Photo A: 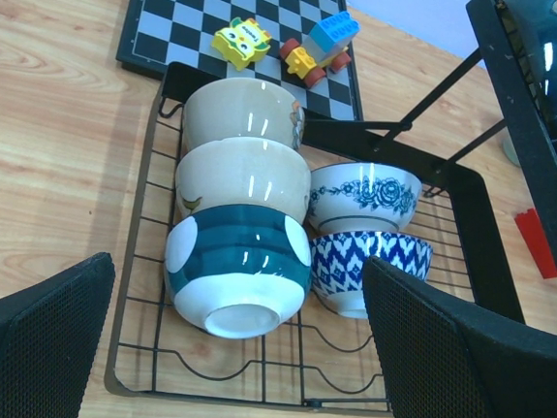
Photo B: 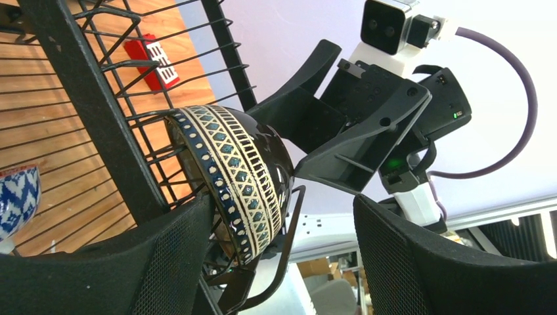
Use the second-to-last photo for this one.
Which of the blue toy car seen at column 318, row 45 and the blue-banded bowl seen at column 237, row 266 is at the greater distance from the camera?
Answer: The blue toy car
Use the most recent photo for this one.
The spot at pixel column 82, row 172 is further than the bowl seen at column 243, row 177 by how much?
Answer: 21.7 cm
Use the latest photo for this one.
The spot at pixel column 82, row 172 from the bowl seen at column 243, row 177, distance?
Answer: 32.3 cm
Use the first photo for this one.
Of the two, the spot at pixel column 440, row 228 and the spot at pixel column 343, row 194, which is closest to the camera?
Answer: The spot at pixel column 343, row 194
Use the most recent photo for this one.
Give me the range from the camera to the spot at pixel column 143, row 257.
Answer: 7.2 cm
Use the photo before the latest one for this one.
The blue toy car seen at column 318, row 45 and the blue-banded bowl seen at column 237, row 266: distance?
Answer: 34.4 cm
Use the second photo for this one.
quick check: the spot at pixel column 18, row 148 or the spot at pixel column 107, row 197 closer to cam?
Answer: The spot at pixel column 18, row 148
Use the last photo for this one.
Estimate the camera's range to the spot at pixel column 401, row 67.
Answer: 24.9 cm
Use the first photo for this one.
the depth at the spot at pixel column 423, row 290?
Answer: 11.2 cm
